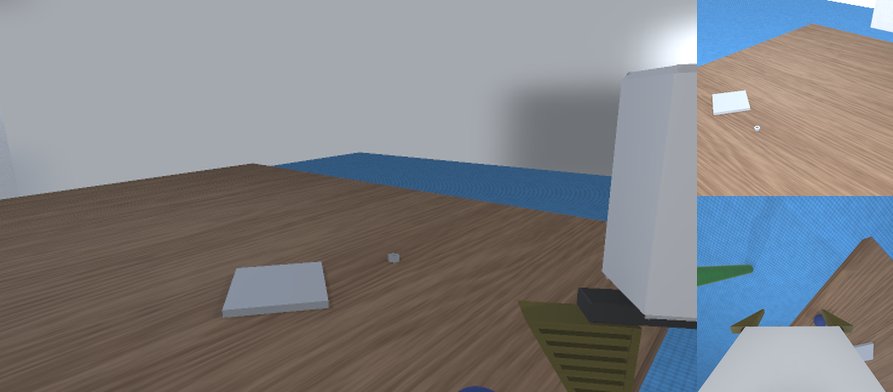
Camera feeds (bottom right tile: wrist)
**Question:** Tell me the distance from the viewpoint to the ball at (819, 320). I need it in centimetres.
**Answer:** 22.6 centimetres.

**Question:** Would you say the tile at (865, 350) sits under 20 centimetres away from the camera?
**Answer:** No.

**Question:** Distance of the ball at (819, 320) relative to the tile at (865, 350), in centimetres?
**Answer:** 26.6 centimetres.

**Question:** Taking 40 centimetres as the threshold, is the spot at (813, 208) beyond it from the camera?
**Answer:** Yes.

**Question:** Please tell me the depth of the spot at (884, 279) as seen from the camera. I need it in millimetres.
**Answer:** 217 millimetres.

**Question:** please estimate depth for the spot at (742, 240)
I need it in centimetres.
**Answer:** 73.9 centimetres.

